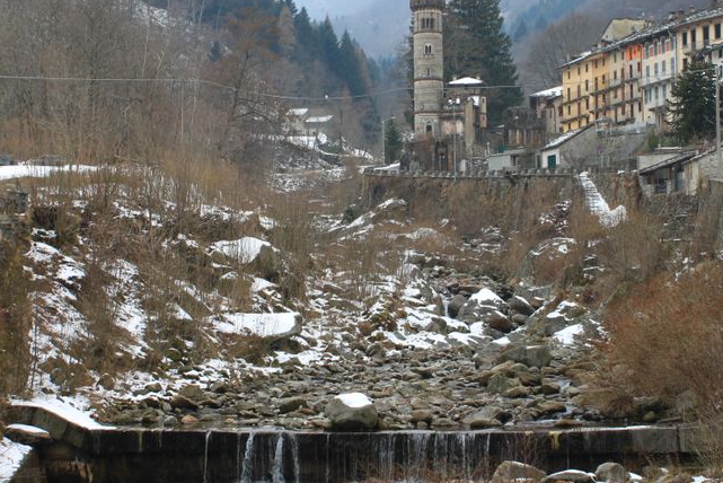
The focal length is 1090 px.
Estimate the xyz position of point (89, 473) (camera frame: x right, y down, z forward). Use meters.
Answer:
(-6.69, 5.70, 27.25)

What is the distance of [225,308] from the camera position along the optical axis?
43.4 meters

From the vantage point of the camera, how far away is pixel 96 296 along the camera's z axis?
3808 centimetres

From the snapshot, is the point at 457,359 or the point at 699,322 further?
the point at 457,359

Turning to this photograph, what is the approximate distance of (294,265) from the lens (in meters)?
51.3

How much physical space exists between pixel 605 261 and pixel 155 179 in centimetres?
2300

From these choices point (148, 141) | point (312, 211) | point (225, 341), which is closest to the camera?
point (225, 341)

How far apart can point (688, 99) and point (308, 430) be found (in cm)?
5420

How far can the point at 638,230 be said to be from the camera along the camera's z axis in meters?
52.0

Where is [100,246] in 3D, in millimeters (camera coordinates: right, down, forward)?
(-9870, 186, 41592)

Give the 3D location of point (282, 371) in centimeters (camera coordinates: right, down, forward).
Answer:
(-286, 471, 3980)

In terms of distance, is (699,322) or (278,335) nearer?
(699,322)

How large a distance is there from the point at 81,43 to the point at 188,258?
26.0 m

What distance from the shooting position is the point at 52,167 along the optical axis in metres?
43.4

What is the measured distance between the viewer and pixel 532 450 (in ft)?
86.0

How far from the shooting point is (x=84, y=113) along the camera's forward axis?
157 ft

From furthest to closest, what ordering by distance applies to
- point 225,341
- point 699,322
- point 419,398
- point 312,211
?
1. point 312,211
2. point 225,341
3. point 419,398
4. point 699,322

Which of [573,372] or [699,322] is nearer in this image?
[699,322]

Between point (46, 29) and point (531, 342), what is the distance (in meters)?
39.3

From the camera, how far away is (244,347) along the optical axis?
40.5 m

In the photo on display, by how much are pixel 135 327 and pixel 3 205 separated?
6435mm

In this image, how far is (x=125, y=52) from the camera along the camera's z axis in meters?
70.0

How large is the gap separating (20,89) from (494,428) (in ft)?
130
